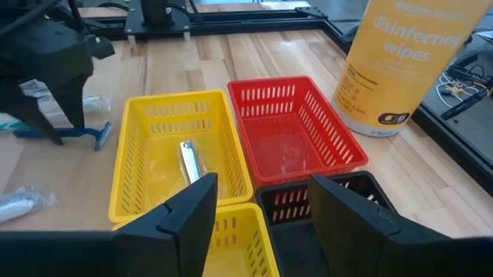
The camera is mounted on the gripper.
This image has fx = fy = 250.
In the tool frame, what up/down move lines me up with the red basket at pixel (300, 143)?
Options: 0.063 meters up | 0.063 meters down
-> 0.063 meters down
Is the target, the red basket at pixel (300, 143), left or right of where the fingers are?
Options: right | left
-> right
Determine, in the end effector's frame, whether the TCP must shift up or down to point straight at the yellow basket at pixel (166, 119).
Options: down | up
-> down
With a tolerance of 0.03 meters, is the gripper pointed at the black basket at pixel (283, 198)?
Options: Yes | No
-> No
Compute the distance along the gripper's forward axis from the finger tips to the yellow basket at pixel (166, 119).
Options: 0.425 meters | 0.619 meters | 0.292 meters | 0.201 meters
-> 0.201 meters
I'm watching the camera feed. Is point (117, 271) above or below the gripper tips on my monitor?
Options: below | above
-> below
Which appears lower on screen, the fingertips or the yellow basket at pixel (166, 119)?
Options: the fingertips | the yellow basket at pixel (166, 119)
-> the fingertips
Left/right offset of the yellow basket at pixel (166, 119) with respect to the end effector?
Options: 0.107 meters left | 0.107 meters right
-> 0.107 meters left
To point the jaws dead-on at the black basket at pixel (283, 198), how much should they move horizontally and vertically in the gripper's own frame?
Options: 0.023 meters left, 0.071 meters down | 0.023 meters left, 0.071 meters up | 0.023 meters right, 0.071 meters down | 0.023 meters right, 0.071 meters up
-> 0.023 meters right, 0.071 meters down
